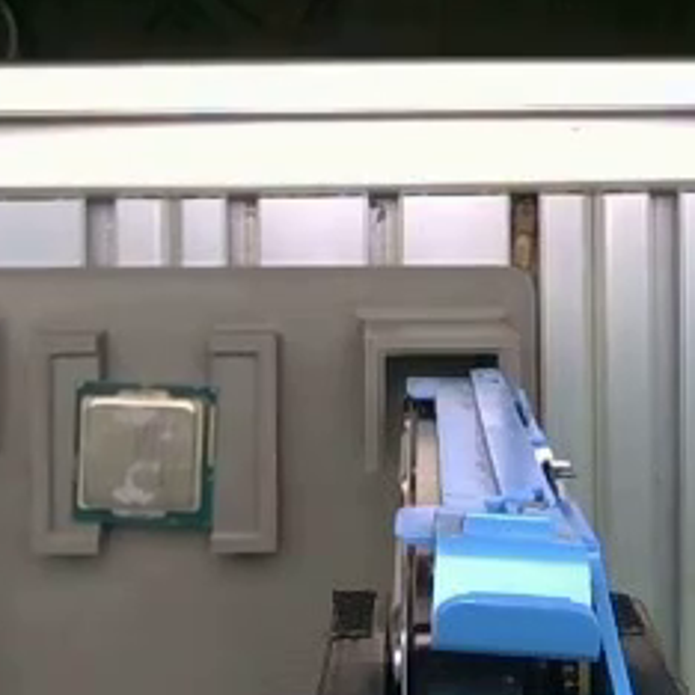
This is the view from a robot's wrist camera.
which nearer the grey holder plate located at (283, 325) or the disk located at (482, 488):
the disk
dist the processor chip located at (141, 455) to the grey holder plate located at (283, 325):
2in
